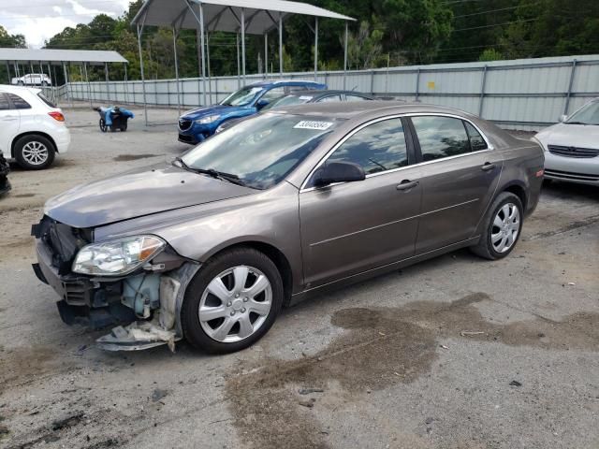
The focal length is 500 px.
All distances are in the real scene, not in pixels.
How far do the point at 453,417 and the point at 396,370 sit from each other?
0.50 meters

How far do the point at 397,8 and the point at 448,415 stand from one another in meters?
45.2

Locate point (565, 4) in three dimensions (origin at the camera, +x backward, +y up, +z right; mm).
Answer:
(-43844, 19208, 23204)

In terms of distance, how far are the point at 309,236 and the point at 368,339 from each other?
84 cm

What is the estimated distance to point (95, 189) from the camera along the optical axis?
3.68 meters

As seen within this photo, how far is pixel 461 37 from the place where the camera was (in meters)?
60.3

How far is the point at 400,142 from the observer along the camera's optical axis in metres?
4.12

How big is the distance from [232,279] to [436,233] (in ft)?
6.63

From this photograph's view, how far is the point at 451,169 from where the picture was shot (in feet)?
14.3

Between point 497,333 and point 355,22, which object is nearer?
point 497,333

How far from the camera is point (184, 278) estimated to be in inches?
119

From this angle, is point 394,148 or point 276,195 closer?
point 276,195

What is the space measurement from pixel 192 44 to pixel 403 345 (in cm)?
7398

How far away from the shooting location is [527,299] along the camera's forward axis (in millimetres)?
4207

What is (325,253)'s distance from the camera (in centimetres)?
362

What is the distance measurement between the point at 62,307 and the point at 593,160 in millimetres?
7279

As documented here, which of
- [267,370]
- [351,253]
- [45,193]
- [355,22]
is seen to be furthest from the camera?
[355,22]

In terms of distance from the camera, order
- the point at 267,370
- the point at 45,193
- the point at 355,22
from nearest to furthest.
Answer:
the point at 267,370
the point at 45,193
the point at 355,22

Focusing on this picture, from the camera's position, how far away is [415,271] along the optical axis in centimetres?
479

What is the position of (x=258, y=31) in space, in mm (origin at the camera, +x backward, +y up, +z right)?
(-22797, 8757, -1845)

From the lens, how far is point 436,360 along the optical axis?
129 inches

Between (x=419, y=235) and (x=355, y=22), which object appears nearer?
(x=419, y=235)

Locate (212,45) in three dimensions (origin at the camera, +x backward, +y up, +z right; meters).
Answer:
(-63.88, 22.76, -10.99)
